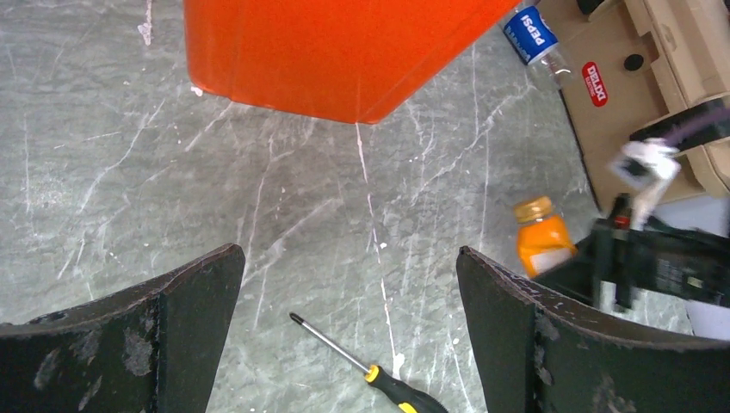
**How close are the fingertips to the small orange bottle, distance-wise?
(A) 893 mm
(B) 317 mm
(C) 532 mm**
B

